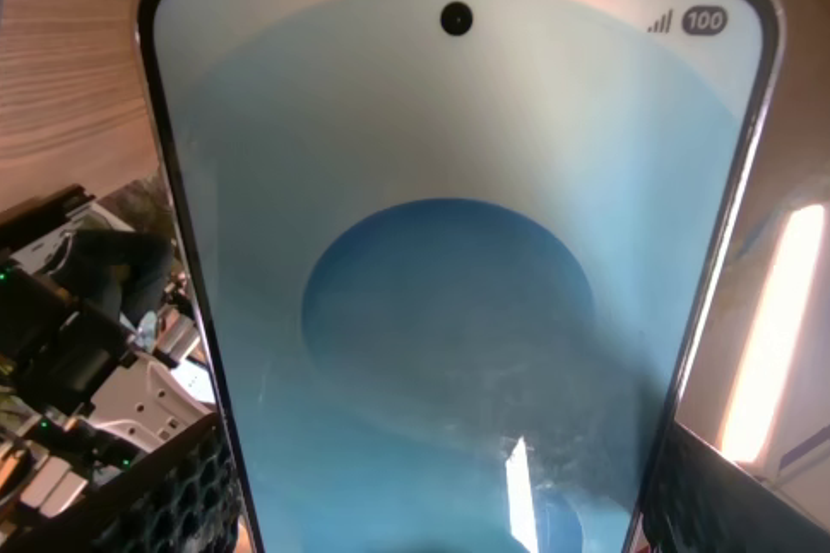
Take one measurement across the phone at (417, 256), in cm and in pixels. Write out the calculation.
Actual size ~ 7.2 cm
Endpoints: (185, 256), (721, 256)
Size in the image = 721 - 185 = 536 px
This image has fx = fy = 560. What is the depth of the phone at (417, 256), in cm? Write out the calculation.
Distance from the camera = focal length * actual size / size in the image = 560 * 7.2 / 536 = 7.5 cm
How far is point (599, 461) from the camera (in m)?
0.088
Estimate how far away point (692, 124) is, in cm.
6.6
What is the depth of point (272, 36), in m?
0.064
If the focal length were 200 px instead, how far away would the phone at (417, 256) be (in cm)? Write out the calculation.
Distance from the camera = focal length * actual size / size in the image = 200 * 7.2 / 536 = 2.7 cm
